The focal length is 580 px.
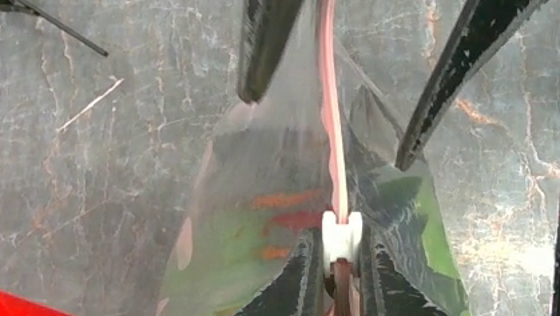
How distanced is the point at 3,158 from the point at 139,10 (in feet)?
0.55

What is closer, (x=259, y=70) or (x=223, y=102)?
(x=259, y=70)

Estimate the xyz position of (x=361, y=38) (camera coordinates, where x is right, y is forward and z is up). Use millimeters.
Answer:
(70, 486, 102)

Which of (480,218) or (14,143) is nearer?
(480,218)

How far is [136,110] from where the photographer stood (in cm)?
49.9

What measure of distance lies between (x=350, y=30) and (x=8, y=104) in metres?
0.30

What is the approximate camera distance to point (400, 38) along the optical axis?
1.577 feet

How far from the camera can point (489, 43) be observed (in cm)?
13.1

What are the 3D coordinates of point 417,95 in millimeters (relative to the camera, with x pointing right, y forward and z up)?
(113, 462, 51)

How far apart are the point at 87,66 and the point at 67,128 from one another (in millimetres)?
58

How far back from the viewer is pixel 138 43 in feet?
1.70

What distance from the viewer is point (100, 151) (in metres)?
0.49

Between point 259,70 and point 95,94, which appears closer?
point 259,70

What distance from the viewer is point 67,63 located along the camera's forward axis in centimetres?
52.3

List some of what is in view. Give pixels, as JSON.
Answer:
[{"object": "zipper", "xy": [332, 86]}]

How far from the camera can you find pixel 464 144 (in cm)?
44.5

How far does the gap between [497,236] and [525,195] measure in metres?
0.04

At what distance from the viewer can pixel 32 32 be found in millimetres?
539
